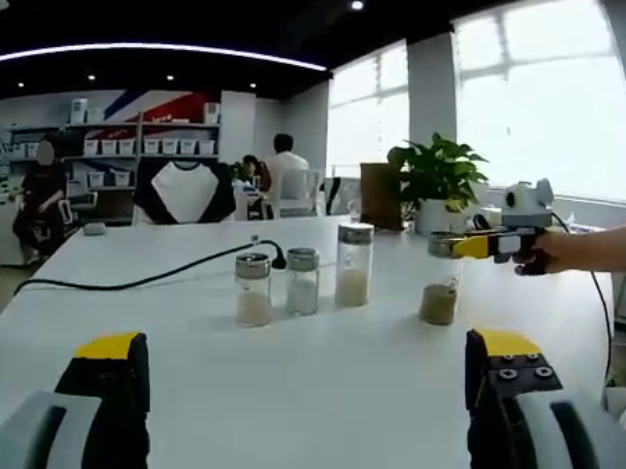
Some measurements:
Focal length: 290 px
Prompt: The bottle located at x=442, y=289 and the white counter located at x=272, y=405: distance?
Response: 25.8 cm

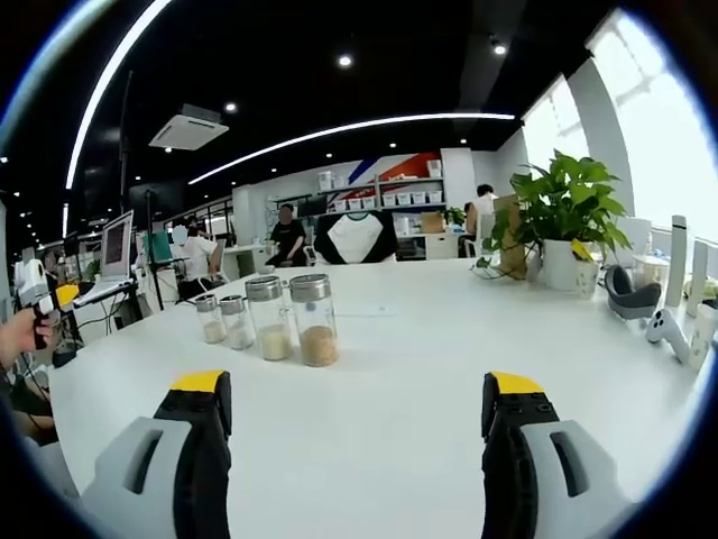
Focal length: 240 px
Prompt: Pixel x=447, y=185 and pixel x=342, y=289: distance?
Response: 470.5 cm

